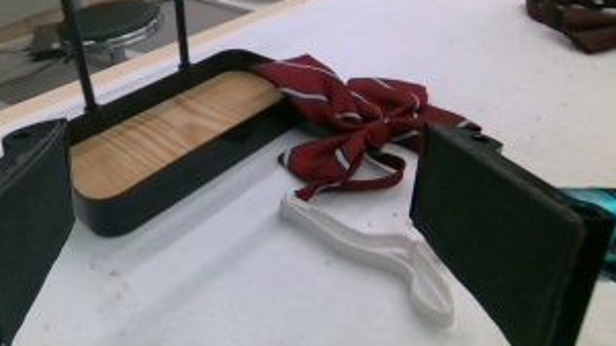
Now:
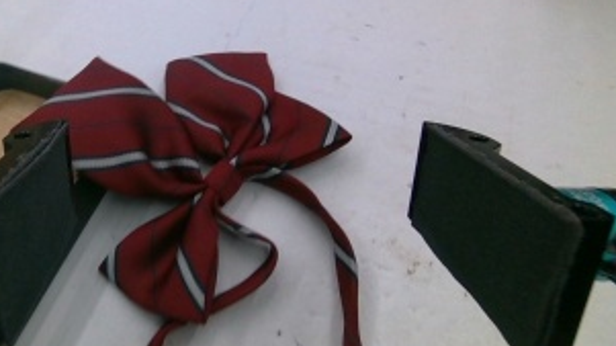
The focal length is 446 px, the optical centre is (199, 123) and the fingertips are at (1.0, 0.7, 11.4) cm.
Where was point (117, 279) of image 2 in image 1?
[289, 164]
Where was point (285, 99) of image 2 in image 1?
[433, 108]
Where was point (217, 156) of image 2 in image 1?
[375, 117]
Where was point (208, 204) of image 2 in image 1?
[362, 136]
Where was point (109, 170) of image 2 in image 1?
[304, 100]
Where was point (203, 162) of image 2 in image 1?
[363, 120]
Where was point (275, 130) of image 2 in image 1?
[421, 118]
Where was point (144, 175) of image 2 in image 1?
[324, 109]
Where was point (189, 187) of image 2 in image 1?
[351, 125]
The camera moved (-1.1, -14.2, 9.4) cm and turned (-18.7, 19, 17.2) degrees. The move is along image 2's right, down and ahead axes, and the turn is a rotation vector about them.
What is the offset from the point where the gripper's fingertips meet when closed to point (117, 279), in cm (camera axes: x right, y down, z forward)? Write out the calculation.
Match in image 1: (289, 164)
Lens distortion: small
Without the rotation = (289, 164) rotated by (18.7, -19, -17.2) degrees = (127, 11)
Disparity in y = 11 - 279 = -268 px
Pixels from centre = 11 - 123 = -112 px
Depth = (focal length * move down - pixels from centre * move ahead) / disparity = (446 * (-14.2) - (-112) * 9.4) / (-268) = (-6333.2 - (-1052.8)) / (-268) = -5280.4 / (-268) = 19.7 cm
Right of the camera = (x - centre x) * depth / focal length = (117 - 199) * 19.7 / 446 = -3.6 cm
Down from the camera = (y - centre y) * depth / focal length = (279 - 123) * 19.7 / 446 = 6.9 cm
Offset = (right, down, depth) - fingertips = (-3.6, 6.9, 19.7) - (1.0, 0.7, 11.4) = (-4.6, 6.2, 8.3) cm
Between the fingers? no
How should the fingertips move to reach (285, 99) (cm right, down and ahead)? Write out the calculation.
Match in image 1: (433, 108)
Lens distortion: small
Without the rotation = (433, 108) rotated by (18.7, -19, -17.2) degrees = (244, -82)
Disparity in y = -82 - 99 = -181 px
Pixels from centre = -82 - 123 = -205 px
Depth = (focal length * move down - pixels from centre * move ahead) / disparity = (446 * (-14.2) - (-205) * 9.4) / (-181) = (-6333.2 - (-1927)) / (-181) = -4406.2 / (-181) = 24.3 cm
Right of the camera = (x - centre x) * depth / focal length = (285 - 199) * 24.3 / 446 = 4.7 cm
Down from the camera = (y - centre y) * depth / focal length = (99 - 123) * 24.3 / 446 = -1.3 cm
Offset = (right, down, depth) - fingertips = (4.7, -1.3, 24.3) - (1.0, 0.7, 11.4) = (3.7, -2.0, 12.9) cm
Between the fingers? no
